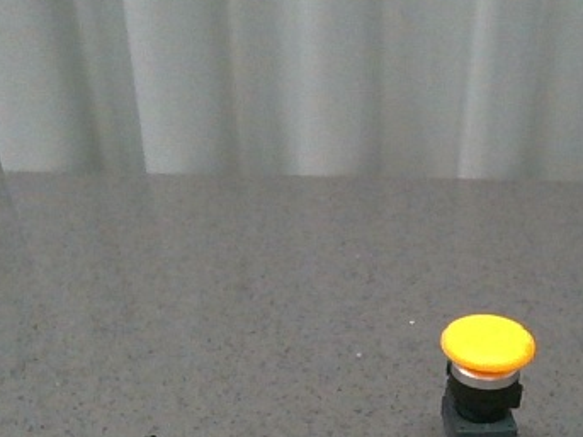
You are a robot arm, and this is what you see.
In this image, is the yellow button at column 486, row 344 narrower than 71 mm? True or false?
true
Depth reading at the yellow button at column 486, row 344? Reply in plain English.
From the lens, the yellow button at column 486, row 344 is about 278 mm away.
